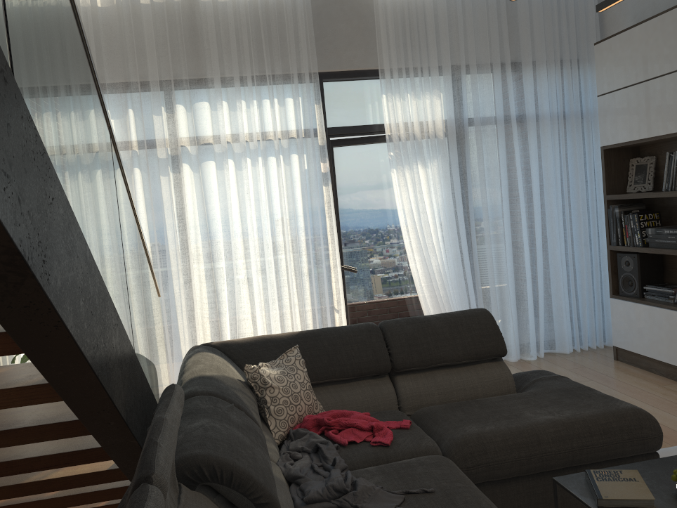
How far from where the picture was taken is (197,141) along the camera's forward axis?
4.69 meters

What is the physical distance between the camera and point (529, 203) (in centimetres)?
520

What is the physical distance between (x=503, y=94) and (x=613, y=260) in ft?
5.24

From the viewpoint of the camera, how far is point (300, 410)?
290 cm

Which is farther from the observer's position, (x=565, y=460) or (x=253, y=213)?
(x=253, y=213)

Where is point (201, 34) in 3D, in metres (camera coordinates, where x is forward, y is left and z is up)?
(4.68, 1.04, 1.65)

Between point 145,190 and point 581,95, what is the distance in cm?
364

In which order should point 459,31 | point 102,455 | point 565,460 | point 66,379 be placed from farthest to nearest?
point 459,31 → point 565,460 → point 102,455 → point 66,379

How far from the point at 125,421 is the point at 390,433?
133 cm

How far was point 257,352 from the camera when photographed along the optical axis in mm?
3196

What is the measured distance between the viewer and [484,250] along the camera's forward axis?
512 centimetres

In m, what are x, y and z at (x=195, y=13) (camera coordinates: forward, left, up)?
(4.69, 1.08, 1.82)

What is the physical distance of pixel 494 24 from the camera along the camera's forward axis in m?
4.98

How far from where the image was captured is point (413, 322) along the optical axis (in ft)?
11.2

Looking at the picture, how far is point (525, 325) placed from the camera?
16.9ft

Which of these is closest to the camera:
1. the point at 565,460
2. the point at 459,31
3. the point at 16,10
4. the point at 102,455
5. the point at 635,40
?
the point at 16,10

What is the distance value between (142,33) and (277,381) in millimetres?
2985

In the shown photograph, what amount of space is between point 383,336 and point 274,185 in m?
1.92

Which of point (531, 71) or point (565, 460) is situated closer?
point (565, 460)

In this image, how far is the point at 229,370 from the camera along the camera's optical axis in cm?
287

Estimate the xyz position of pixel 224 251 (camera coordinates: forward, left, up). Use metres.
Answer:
(4.68, 0.86, 0.02)

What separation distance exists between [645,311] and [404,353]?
2.28 meters

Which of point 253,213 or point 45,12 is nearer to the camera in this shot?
point 45,12
